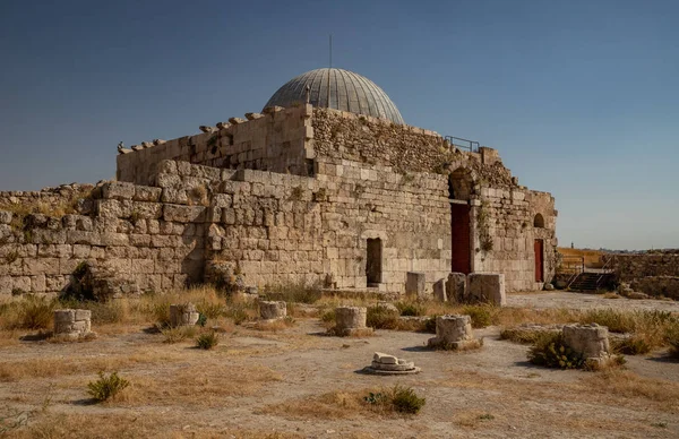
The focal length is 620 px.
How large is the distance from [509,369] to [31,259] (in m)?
8.82

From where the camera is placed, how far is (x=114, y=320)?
10.6m

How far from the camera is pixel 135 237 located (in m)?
13.0

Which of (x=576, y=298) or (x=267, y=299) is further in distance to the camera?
(x=576, y=298)

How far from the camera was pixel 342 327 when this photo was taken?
34.4 ft

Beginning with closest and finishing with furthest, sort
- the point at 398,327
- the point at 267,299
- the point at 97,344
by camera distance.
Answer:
the point at 97,344
the point at 398,327
the point at 267,299

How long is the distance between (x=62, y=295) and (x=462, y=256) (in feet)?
44.8

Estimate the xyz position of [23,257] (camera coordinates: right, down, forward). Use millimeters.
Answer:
(-5862, 703, 11484)

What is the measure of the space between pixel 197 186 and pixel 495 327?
7.29 meters

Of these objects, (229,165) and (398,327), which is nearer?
(398,327)

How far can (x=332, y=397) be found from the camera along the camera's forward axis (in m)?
5.99

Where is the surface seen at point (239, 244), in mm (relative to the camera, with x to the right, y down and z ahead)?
(-2352, 598, 14555)

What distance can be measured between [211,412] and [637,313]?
8789 mm

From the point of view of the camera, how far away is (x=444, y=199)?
789 inches

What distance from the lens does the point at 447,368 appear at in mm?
7762

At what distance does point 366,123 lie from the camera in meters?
18.1

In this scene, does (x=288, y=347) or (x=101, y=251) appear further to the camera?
(x=101, y=251)

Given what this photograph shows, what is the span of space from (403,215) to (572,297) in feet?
24.0

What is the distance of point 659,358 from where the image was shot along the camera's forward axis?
8641 millimetres

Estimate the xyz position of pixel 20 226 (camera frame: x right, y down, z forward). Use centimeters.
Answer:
(-596, 14, 1159)

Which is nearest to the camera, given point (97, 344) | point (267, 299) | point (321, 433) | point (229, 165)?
point (321, 433)

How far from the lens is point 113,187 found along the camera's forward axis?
12.8 meters

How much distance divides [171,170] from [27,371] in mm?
7715
